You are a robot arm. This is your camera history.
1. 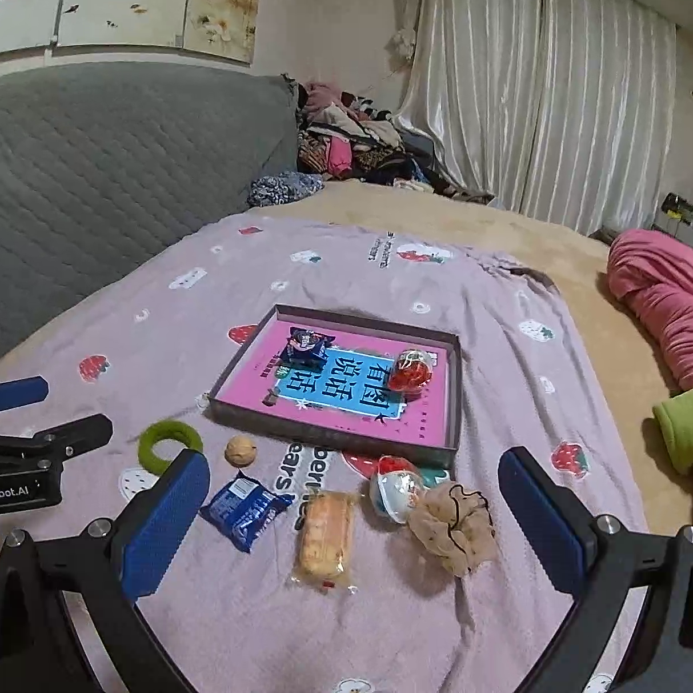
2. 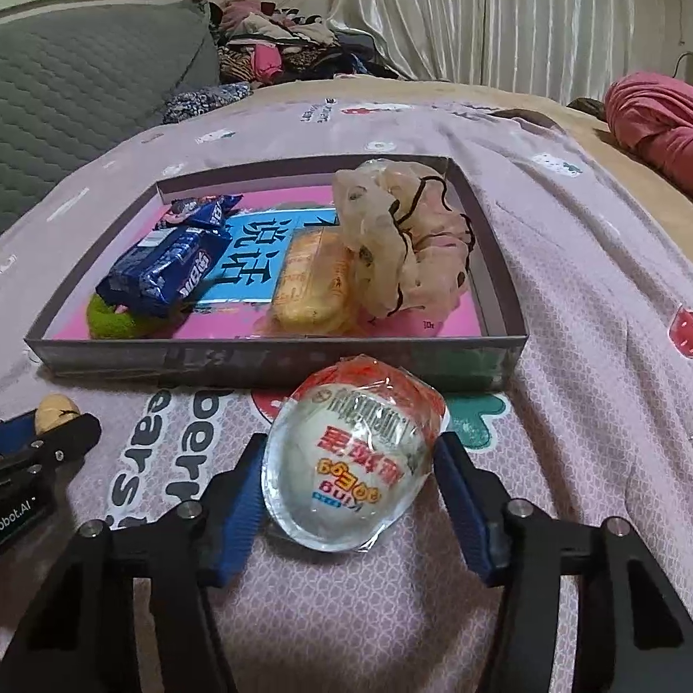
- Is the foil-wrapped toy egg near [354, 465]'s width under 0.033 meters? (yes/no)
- No
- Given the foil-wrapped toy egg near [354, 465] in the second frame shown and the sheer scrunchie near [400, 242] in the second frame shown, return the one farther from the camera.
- The sheer scrunchie
